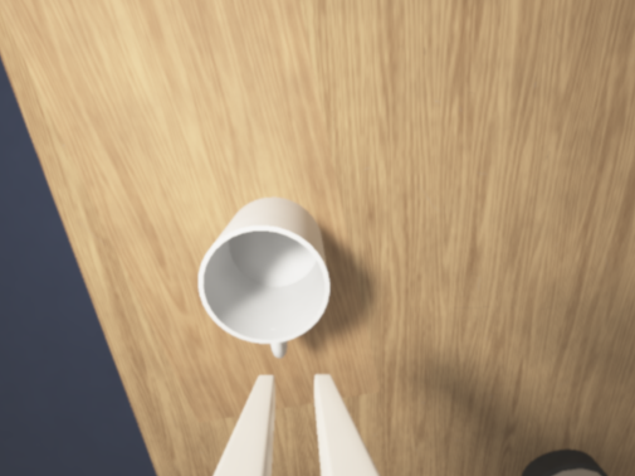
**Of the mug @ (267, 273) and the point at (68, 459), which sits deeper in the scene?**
The point at (68, 459).

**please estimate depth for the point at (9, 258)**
~107.6 cm.

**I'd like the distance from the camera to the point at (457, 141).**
~28.9 cm.

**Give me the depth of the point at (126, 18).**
~24.5 cm.

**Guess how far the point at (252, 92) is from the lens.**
~26.7 cm.

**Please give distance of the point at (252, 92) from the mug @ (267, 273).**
~16.0 cm.

